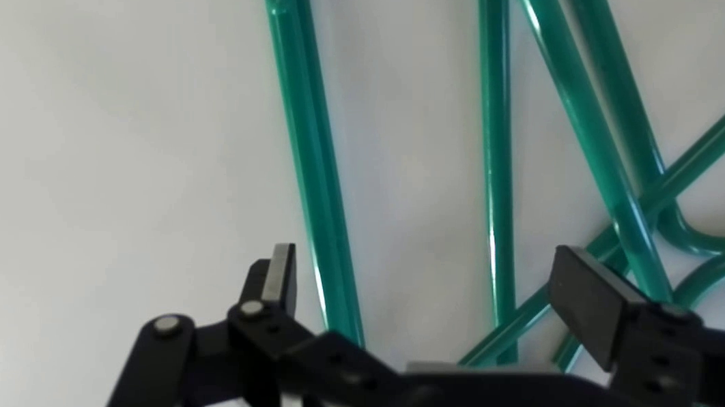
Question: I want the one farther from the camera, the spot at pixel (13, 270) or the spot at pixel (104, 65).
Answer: spot at pixel (13, 270)

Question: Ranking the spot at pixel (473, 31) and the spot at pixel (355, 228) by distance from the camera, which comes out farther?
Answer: spot at pixel (355, 228)

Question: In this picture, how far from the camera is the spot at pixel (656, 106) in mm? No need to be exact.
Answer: 165

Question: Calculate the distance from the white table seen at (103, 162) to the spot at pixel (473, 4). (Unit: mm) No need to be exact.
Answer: 139

